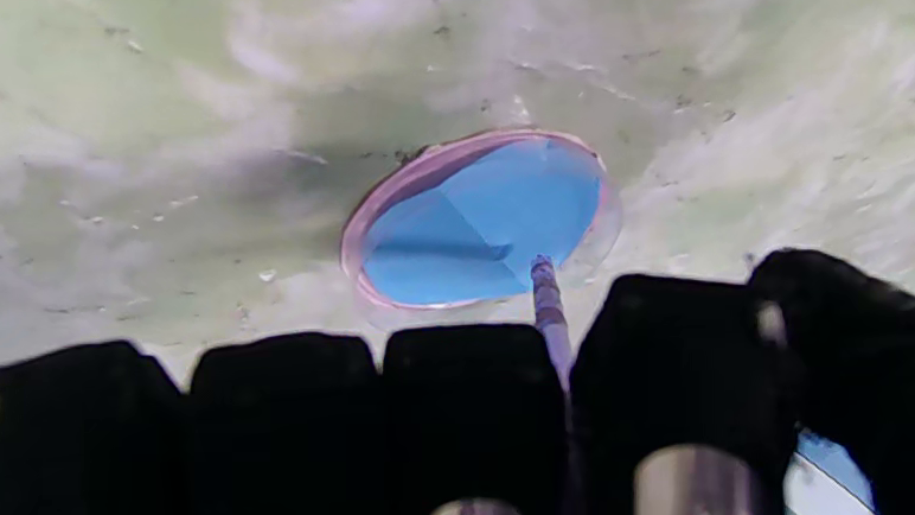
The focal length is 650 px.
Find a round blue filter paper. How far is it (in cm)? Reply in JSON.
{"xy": [456, 241], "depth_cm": 20.6}
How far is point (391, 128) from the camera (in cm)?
16.1
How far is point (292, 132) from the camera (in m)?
0.152
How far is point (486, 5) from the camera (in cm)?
14.1
